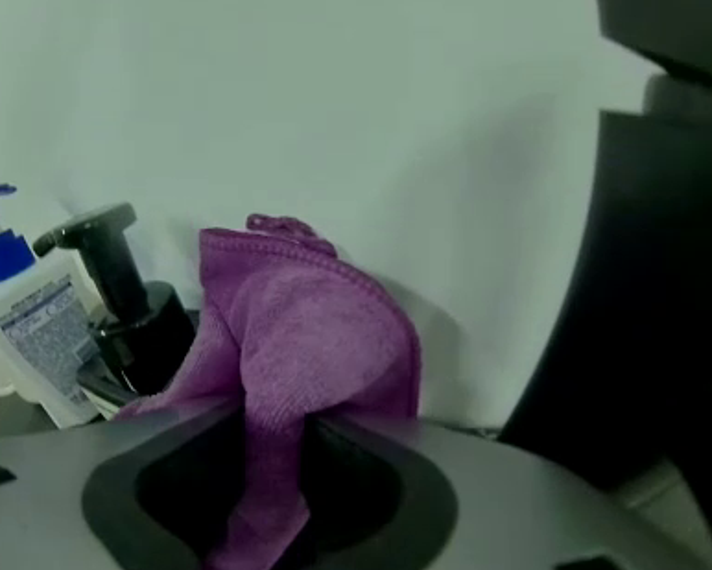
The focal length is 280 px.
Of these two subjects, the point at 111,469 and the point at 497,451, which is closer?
the point at 111,469

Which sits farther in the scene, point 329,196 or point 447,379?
point 447,379

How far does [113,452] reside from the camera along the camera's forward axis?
1.70 inches

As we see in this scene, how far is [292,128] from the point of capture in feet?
0.281

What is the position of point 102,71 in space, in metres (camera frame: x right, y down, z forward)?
(-0.107, -0.099, 0.069)

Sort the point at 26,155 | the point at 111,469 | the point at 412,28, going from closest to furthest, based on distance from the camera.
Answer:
the point at 111,469 < the point at 412,28 < the point at 26,155

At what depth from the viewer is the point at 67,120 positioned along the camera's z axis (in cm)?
8.0

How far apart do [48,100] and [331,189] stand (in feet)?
0.564

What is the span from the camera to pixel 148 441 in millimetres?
52

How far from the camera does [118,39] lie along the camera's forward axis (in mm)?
62

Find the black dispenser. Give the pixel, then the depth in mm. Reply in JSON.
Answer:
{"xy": [131, 314], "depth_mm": 95}

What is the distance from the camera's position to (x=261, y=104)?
0.266 feet

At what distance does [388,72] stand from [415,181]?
3.6 cm

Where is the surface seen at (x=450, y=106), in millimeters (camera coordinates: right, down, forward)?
(32, -54, 79)

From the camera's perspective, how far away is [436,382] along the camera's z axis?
0.139 meters

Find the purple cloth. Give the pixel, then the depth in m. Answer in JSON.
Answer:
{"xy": [301, 338], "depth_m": 0.092}

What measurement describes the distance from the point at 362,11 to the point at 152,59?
0.083 metres

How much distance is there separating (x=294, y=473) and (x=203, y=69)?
0.502 ft

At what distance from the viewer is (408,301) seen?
0.388 ft
